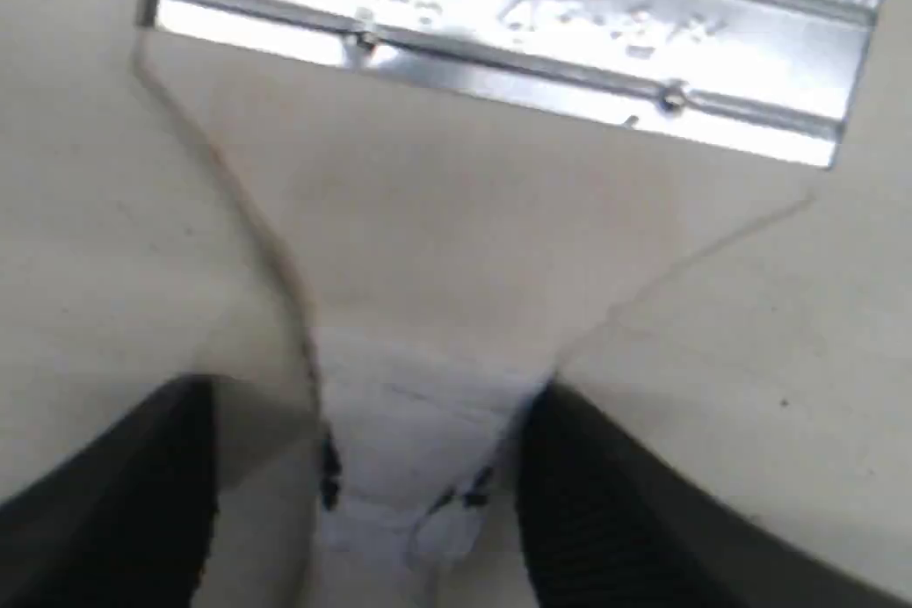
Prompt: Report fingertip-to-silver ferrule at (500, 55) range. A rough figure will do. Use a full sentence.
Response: The distance separating the silver ferrule at (500, 55) from the fingertips is 60 mm.

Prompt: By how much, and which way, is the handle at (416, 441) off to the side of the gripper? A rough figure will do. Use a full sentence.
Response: Measured left/right from the fingertips, the handle at (416, 441) sits 7 mm to the right.

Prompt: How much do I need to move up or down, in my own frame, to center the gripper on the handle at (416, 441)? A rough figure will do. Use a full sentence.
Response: The tool-frame vertical offset from the gripper line to the handle at (416, 441) comes out to 6 mm up.

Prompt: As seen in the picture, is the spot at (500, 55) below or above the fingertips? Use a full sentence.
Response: The spot at (500, 55) appears above the fingertips in the picture.

